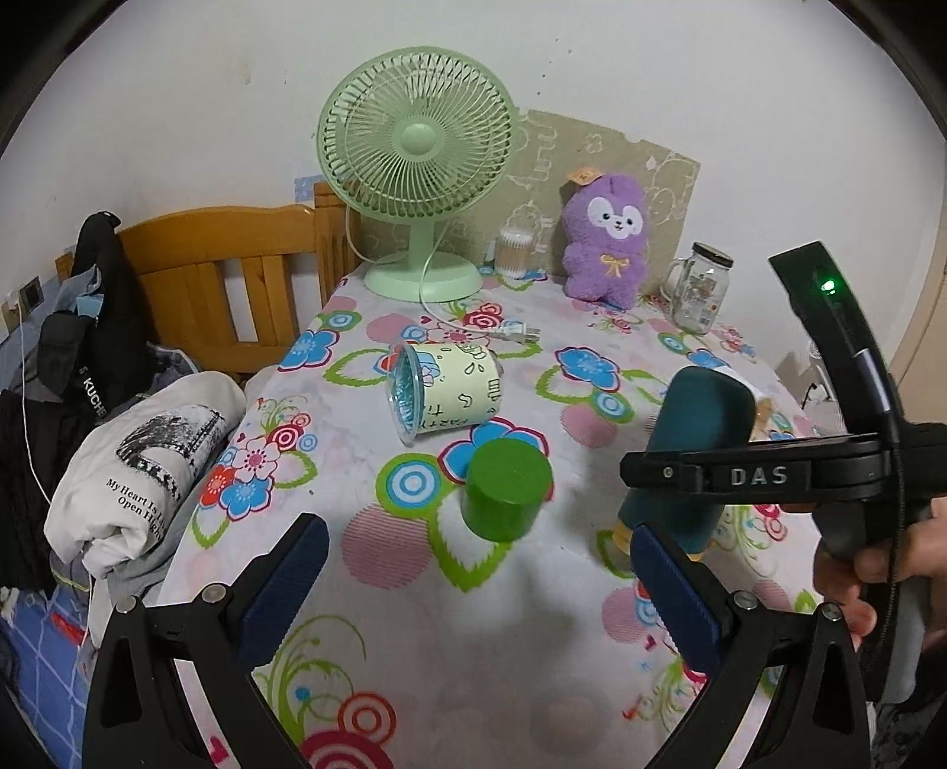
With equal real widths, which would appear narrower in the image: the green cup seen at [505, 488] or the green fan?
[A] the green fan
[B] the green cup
A
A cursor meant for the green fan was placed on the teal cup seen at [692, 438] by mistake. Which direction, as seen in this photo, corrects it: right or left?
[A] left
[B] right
A
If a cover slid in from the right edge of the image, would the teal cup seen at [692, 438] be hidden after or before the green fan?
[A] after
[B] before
B
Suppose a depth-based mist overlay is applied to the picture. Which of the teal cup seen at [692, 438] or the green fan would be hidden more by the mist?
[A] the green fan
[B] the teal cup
A
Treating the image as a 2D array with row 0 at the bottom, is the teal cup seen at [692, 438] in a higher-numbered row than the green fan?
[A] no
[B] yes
A
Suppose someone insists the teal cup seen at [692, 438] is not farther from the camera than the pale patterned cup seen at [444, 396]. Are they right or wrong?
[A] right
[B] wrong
A
